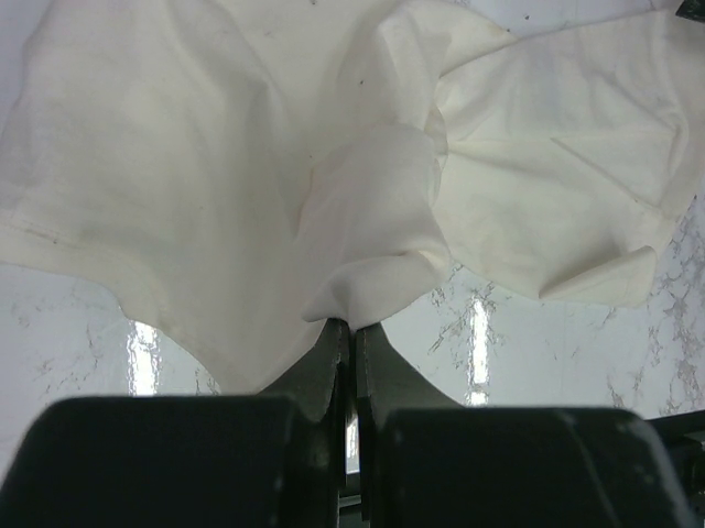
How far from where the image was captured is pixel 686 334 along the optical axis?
1.468ft

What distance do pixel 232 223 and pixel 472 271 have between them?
19.3 cm

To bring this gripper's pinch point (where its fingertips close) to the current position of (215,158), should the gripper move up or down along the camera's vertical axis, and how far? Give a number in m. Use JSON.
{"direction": "up", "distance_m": 0.089}

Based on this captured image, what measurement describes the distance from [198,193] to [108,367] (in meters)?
0.13

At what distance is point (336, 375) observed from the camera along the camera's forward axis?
3.54 inches

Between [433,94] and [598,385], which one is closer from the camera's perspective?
[433,94]

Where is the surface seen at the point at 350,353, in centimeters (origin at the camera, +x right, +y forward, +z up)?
(-0.2, 10.7, -2.2)

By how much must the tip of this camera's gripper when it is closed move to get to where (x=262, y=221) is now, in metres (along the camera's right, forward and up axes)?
(-0.063, 0.143, 0.049)

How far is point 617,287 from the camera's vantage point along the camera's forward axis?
377 millimetres

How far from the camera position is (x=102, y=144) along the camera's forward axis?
0.842 ft

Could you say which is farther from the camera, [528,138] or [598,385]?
[598,385]

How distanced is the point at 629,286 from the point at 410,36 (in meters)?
0.28

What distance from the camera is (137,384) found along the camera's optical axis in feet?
0.92

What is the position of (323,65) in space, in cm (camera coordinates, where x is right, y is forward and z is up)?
(-2.4, 29.8, 14.0)

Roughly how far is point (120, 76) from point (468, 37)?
255 millimetres

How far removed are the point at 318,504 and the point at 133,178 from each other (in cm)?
25.7

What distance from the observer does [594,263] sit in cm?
40.0

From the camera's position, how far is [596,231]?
39.8 centimetres

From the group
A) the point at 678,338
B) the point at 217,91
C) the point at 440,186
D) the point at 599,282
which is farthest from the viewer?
the point at 678,338

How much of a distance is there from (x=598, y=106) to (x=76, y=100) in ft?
1.35

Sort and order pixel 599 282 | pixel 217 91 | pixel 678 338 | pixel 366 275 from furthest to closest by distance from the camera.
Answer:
pixel 678 338, pixel 599 282, pixel 217 91, pixel 366 275

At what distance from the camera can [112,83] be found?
0.26 meters

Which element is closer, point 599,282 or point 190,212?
point 190,212

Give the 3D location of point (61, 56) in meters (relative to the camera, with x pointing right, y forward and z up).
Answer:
(-0.171, 0.245, 0.120)

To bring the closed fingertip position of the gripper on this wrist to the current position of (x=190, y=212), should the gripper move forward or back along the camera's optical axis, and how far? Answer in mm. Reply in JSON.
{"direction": "forward", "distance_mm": 130}

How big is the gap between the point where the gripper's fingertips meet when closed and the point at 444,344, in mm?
221

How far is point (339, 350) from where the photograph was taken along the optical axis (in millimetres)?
104
